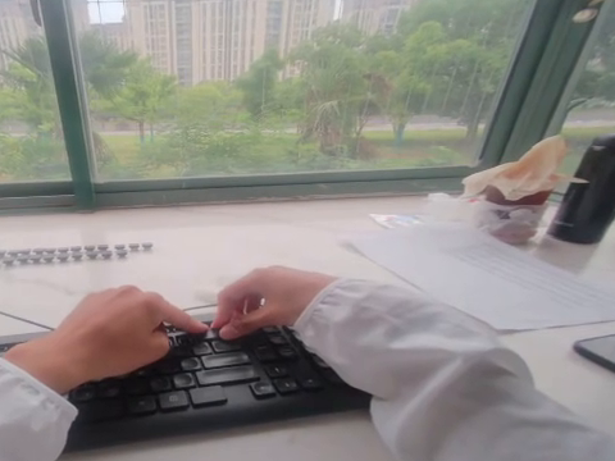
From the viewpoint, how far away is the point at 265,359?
340 millimetres

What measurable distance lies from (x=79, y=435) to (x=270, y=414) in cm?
13.6

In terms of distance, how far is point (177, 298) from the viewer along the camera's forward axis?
17.92 inches

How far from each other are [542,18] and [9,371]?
1145 millimetres

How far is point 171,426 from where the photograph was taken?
0.841 ft

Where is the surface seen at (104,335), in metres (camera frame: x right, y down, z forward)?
(-0.137, 0.098, 0.247)

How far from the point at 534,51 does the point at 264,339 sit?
3.189 ft

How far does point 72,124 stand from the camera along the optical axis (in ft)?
2.147

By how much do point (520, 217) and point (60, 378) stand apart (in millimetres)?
711

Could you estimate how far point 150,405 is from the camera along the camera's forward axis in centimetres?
26.4

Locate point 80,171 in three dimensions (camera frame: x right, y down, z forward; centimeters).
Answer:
(-44.1, -15.9, 70.1)

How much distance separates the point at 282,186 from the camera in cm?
96.1

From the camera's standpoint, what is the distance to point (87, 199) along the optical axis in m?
0.748

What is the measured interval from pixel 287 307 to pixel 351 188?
2.433 ft

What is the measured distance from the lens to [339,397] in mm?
319

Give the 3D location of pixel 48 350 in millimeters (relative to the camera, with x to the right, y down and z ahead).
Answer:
(-166, 106, 220)

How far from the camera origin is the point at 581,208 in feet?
2.548

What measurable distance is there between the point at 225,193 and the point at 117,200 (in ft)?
0.809
